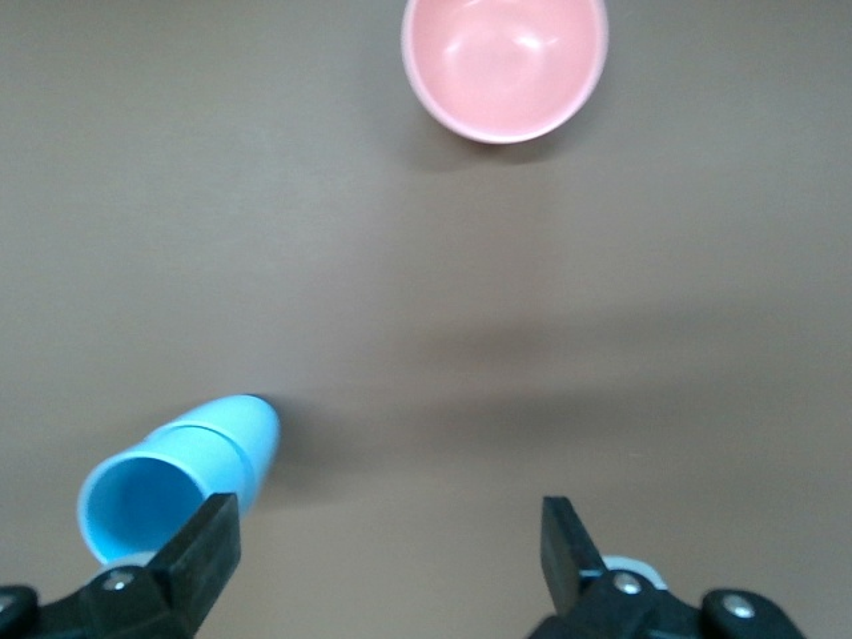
You point straight at the pink bowl at pixel (501,69) after moving 67mm right and 223mm up.
The sky-blue cup at pixel (147,499) lies ahead of the gripper tips, along the gripper axis, by 136mm.
In the pointing direction, the distance still to close between the jaws and the pink bowl at pixel (501,69) is 251mm.
